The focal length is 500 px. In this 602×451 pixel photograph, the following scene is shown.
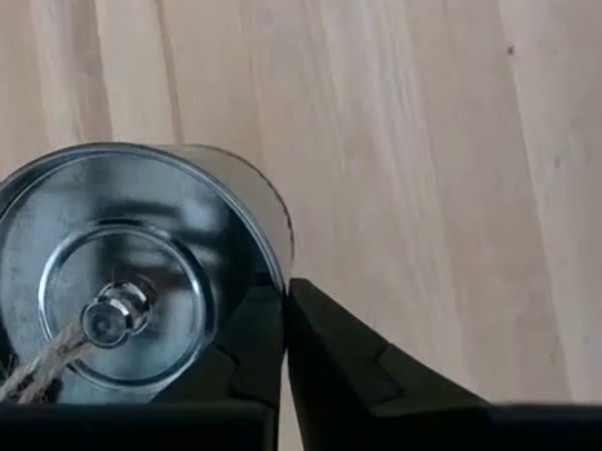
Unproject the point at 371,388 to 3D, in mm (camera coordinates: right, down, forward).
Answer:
(8, 20, 62)

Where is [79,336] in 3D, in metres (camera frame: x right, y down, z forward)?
(-0.051, 0.026, 0.109)

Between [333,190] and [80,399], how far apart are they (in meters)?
0.201

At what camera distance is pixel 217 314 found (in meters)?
0.111

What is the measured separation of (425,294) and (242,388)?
236mm

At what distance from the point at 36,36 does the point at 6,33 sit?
24mm

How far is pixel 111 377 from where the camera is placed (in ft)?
0.368

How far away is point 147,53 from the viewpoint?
30.4 centimetres

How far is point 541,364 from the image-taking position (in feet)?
0.911

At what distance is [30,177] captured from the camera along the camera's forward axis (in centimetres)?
10.5

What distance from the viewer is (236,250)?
110 millimetres

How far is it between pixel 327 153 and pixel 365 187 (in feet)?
0.096

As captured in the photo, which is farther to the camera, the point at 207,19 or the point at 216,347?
the point at 207,19

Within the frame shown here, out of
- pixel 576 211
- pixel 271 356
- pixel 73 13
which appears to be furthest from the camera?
pixel 73 13

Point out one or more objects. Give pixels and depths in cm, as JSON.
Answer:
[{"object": "silver holder", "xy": [107, 282], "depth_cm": 11.0}]

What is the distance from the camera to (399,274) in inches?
11.24

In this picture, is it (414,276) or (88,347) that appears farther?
(414,276)

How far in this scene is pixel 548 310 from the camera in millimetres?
278
